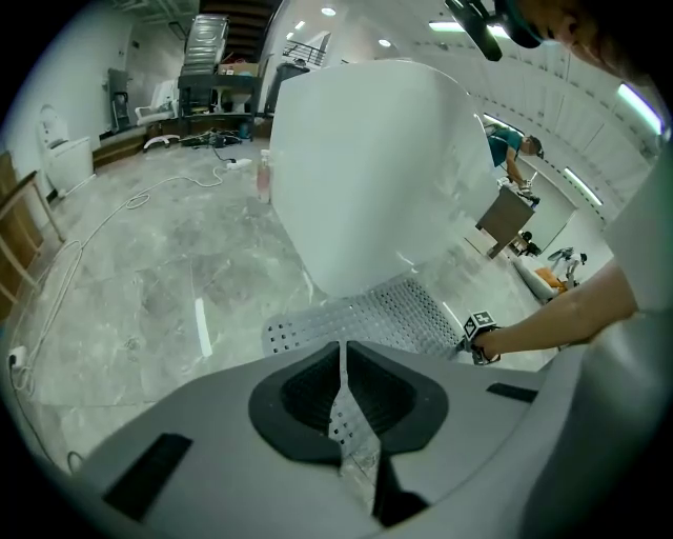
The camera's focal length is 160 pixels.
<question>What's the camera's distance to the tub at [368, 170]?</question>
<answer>About 10.5 inches</answer>
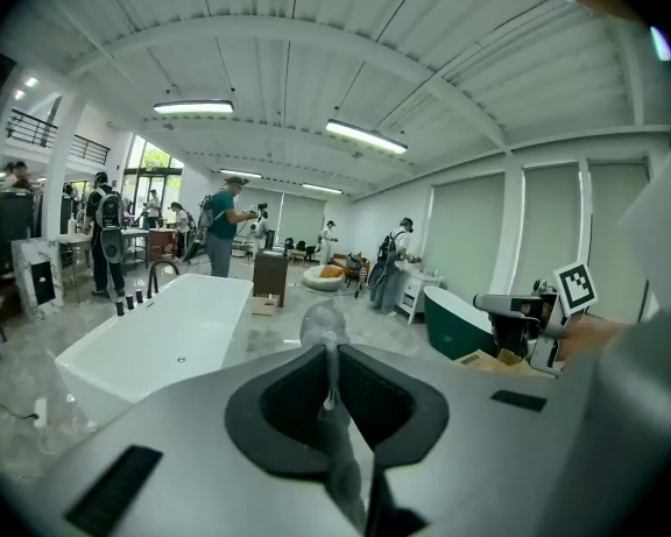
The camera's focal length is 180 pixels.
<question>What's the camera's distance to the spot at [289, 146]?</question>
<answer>About 130.8 inches</answer>
